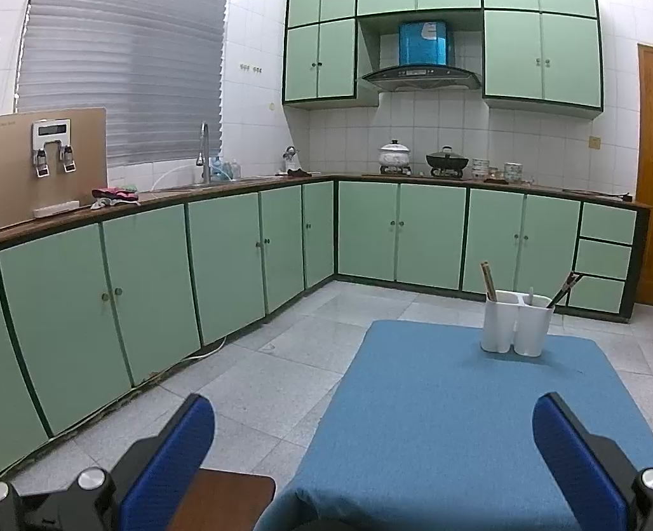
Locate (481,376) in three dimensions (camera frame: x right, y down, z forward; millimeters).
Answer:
(302, 216, 699)

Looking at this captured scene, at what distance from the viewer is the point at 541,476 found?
1.399 ft

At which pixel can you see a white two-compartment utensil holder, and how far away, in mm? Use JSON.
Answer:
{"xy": [524, 324], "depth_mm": 745}

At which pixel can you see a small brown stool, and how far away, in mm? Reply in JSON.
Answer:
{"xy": [220, 517], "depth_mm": 668}

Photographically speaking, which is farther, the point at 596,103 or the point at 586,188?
the point at 586,188

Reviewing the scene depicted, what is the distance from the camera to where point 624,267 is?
189.9cm

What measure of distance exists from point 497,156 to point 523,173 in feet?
0.769

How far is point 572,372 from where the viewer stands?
67.7 centimetres

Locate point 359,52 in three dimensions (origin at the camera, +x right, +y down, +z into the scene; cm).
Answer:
(20.4, -158.4, 258.2)

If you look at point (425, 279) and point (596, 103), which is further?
point (425, 279)

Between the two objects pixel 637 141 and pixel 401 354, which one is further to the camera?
pixel 637 141

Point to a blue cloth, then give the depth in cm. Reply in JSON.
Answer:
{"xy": [455, 447], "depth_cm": 51.3}

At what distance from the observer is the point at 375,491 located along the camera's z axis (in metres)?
0.445

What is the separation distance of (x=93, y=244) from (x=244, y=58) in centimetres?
187.4

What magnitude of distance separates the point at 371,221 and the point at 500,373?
206.6cm

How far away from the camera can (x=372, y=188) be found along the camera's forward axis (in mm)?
2637

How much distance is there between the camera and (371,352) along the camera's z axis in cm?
82.3

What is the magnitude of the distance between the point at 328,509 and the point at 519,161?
2.780 m

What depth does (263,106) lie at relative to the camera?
108.97 inches

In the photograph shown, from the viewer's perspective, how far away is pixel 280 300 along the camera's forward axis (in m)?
2.308
